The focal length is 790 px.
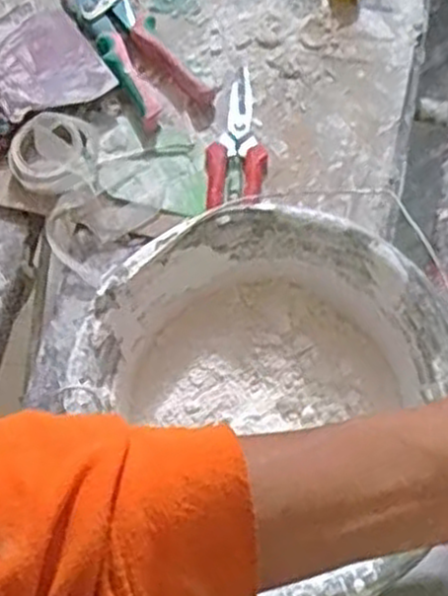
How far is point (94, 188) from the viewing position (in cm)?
68.7

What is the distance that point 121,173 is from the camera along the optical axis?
697 millimetres

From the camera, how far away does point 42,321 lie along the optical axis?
0.66 metres

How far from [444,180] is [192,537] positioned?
501 mm

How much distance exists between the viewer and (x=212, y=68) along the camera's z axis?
0.74 m

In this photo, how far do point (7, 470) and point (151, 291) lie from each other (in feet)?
0.84

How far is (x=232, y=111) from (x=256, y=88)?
0.04m

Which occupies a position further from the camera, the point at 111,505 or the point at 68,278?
the point at 68,278

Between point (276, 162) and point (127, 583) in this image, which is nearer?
point (127, 583)

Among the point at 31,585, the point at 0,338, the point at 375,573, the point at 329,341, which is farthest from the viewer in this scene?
the point at 0,338

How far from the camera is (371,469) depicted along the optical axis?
324 millimetres

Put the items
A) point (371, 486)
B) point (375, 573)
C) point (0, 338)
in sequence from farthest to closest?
point (0, 338)
point (375, 573)
point (371, 486)

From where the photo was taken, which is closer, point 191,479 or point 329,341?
point 191,479

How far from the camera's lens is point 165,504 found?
29.2 centimetres

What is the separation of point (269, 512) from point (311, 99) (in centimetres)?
49.9

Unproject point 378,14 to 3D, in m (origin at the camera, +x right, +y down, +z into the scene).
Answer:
(0.144, -0.264, 0.753)

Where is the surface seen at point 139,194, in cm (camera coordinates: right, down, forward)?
(-7.4, -9.0, 69.5)

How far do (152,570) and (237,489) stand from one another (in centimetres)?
4.3

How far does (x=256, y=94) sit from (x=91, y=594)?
538 mm

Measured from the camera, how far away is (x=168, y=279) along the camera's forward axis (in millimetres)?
538

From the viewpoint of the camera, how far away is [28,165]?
68.9 cm

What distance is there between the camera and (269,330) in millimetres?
549

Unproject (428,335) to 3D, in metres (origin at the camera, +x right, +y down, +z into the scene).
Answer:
(0.130, 0.024, 0.507)
